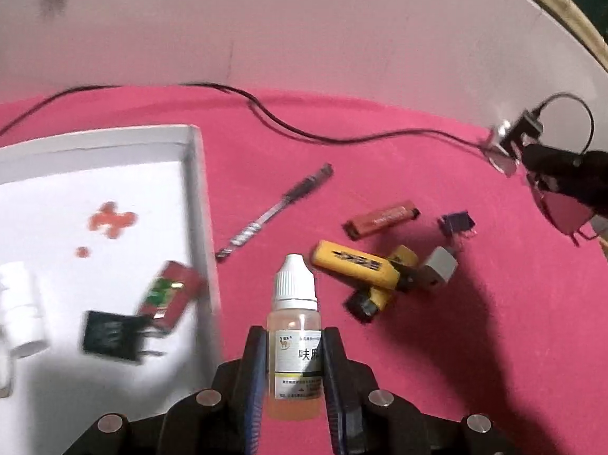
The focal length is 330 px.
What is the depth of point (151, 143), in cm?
25.5
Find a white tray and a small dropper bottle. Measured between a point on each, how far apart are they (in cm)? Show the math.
White tray: pixel (25, 202), depth ~ 22.0 cm
Small dropper bottle: pixel (294, 325), depth ~ 11.1 cm
Gap in the image plane ~ 25.6 cm
Depth gap = 22.0 - 11.1 = 10.9 cm
Total distance = sqrt(gap in the image plane**2 + depth gap**2) = sqrt(25.6**2 + 10.9**2) = 27.8 cm
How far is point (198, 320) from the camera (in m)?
0.22
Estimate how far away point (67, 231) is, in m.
0.22
